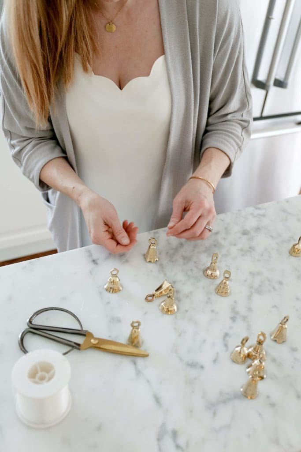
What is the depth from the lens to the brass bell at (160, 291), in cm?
74.1
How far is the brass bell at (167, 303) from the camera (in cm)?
71.2
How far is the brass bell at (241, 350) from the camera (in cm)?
64.1
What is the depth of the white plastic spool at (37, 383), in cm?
52.2
